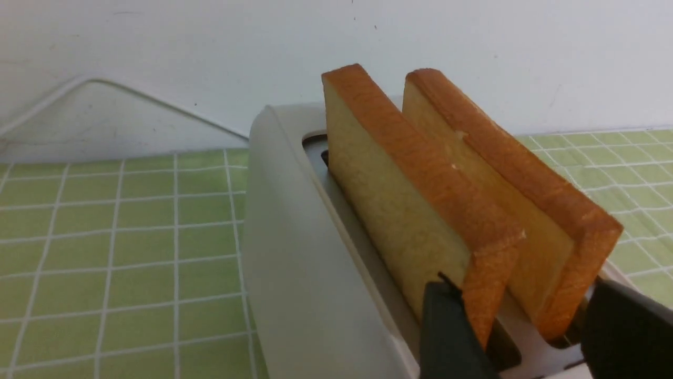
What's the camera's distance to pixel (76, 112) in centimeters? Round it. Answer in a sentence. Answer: Pixel (76, 112) sits about 44cm away.
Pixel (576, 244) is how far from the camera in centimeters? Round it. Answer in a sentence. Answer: The depth is 16cm.
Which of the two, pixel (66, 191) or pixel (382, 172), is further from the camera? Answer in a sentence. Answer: Pixel (66, 191), it's more distant.
